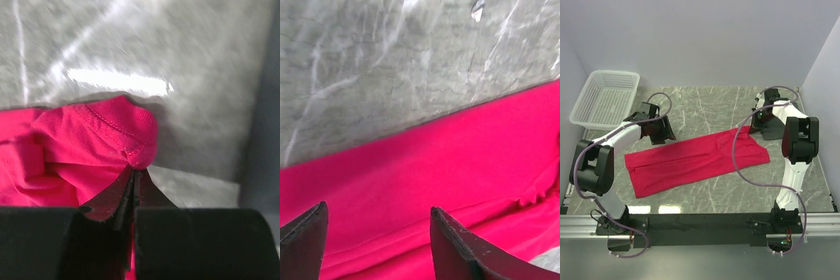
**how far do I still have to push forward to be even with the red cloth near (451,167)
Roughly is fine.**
7 cm

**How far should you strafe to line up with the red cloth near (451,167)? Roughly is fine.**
5 cm right

